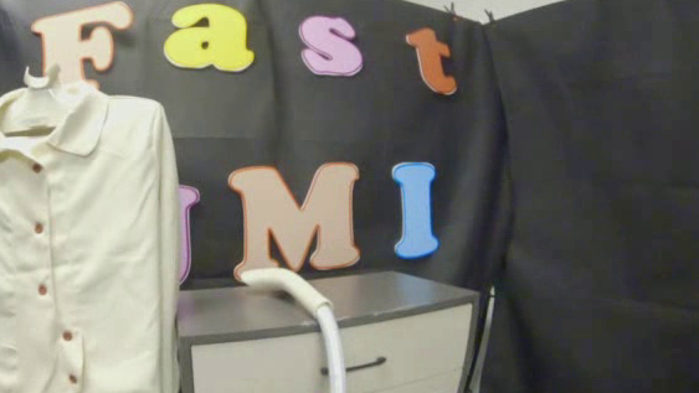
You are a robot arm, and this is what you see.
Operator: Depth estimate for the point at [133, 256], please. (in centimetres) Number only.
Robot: 49.2
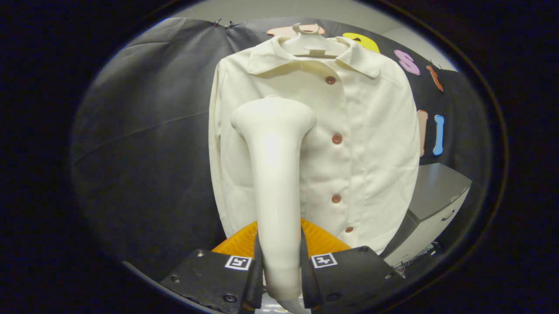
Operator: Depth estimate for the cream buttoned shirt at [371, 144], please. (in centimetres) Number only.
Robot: 17.8
